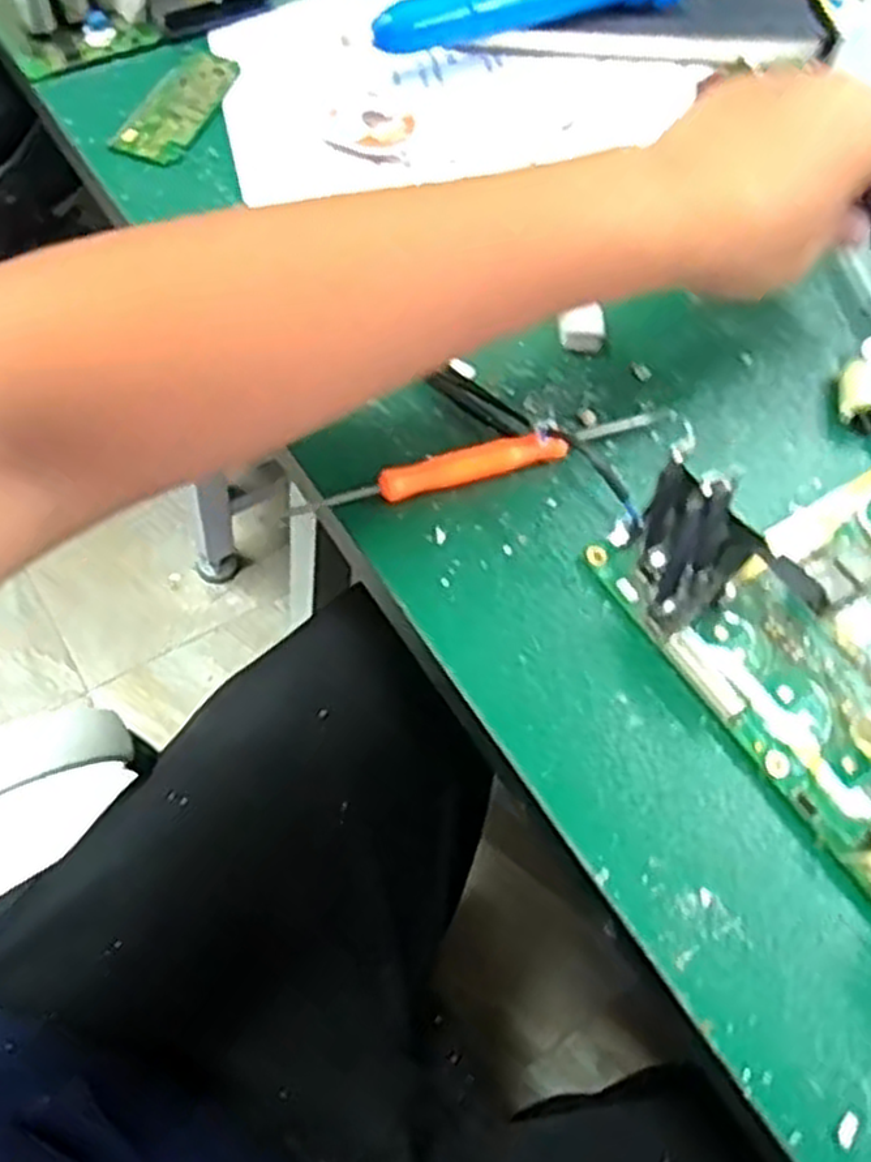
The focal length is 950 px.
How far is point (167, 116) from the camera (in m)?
0.474
